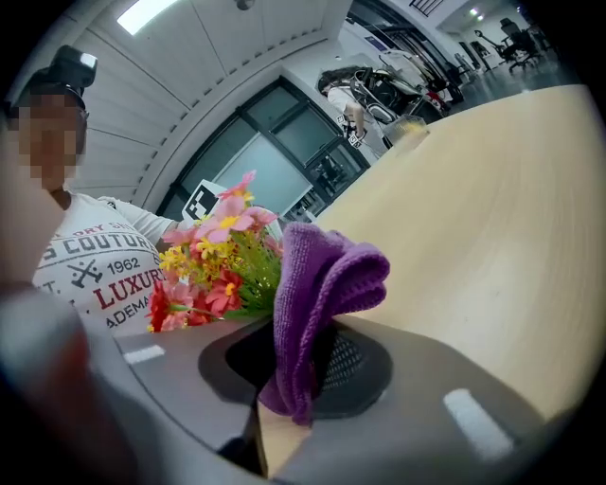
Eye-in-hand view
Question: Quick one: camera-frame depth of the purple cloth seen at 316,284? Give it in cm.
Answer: 7.4 cm

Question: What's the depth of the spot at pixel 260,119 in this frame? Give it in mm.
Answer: 2042 mm

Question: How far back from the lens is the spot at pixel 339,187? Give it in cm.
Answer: 237.4 cm

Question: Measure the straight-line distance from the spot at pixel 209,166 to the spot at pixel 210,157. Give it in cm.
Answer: 16.2 cm

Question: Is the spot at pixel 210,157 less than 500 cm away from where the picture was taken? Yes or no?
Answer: Yes

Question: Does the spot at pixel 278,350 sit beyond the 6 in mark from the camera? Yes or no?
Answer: No

